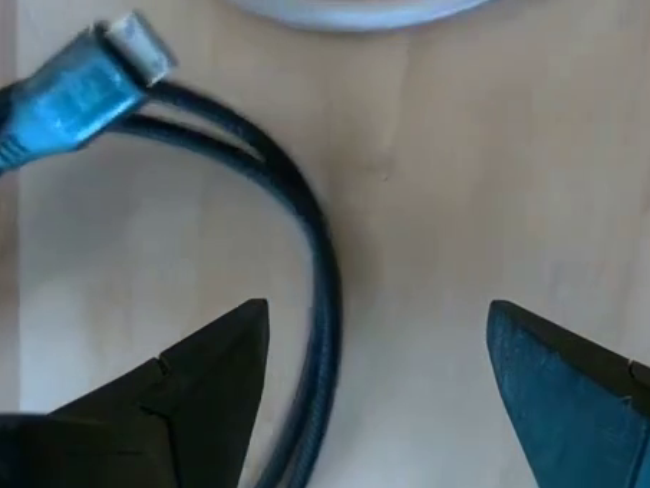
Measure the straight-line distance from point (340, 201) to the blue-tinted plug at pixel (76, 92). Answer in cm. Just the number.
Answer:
5.8
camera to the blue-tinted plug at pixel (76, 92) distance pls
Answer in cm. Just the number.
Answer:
8.1
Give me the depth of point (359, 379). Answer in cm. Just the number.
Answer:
12.3
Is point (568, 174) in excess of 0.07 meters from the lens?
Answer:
yep
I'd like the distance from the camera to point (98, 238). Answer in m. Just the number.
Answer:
0.115
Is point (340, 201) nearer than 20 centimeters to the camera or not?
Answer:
yep
